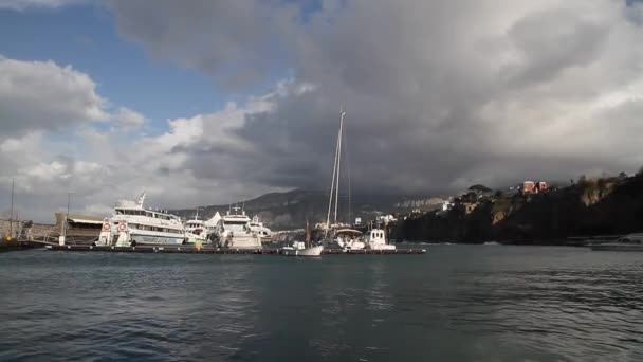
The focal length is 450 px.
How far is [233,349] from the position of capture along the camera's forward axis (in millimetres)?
17344

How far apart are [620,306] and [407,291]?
14.1 meters

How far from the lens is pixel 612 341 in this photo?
19.2m

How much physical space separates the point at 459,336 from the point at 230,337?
398 inches

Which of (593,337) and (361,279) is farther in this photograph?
(361,279)

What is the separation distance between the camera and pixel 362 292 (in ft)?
115

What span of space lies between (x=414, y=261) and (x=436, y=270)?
1914 centimetres

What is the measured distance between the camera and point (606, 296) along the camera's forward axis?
1277 inches

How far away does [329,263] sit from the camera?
7188 centimetres

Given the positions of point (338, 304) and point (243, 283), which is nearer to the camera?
point (338, 304)

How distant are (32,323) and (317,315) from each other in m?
14.3

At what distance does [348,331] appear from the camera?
67.7ft

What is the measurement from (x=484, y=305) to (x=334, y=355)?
49.8 feet

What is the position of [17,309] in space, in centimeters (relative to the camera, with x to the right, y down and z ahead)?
(-1751, 740, 2567)

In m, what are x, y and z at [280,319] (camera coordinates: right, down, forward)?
(-2.15, 7.30, 23.59)

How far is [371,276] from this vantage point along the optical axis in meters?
49.0

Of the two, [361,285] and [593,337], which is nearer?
[593,337]

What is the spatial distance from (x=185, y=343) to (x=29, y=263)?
54474 mm

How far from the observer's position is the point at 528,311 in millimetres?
26109

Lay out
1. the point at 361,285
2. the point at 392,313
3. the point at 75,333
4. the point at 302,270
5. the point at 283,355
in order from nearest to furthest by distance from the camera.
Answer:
1. the point at 283,355
2. the point at 75,333
3. the point at 392,313
4. the point at 361,285
5. the point at 302,270

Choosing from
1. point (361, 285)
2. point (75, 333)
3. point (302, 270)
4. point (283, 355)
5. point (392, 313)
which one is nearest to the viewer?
point (283, 355)

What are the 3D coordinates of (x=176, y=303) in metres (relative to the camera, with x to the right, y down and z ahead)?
(-9.38, 7.88, 28.77)

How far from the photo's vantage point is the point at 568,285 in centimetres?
4056
